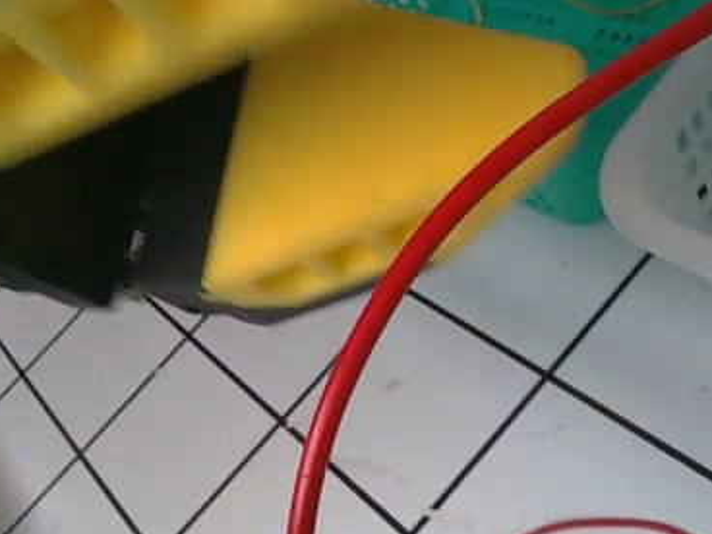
Could you check which is nearer to the camera, the surface at x=467, y=401 or the surface at x=88, y=29?
(a) the surface at x=88, y=29 (b) the surface at x=467, y=401
Answer:
(a) the surface at x=88, y=29
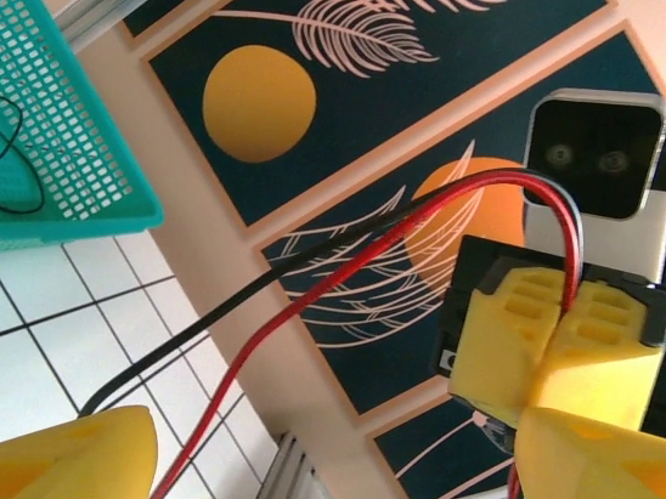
Could you check which is nearer to the camera, the surface at x=111, y=209 or the surface at x=541, y=395?
(a) the surface at x=111, y=209 (b) the surface at x=541, y=395
Answer:
(b) the surface at x=541, y=395
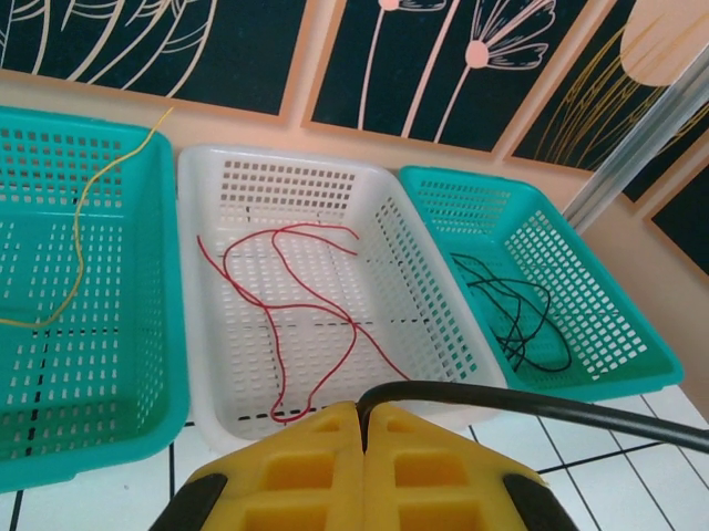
Could you check which is nearer to the camera, the surface at x=480, y=64 or the surface at x=613, y=395?
(a) the surface at x=613, y=395 (b) the surface at x=480, y=64
Answer:
(a) the surface at x=613, y=395
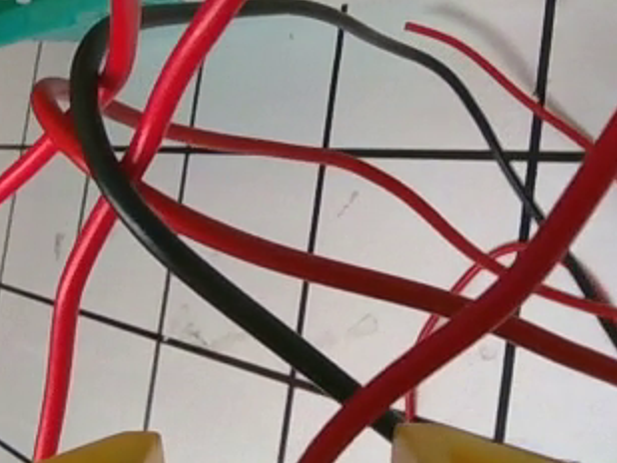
Could you check which is nearer to the camera, the surface at x=524, y=156 or the surface at x=236, y=82?
(a) the surface at x=236, y=82 (b) the surface at x=524, y=156
Answer:
(b) the surface at x=524, y=156
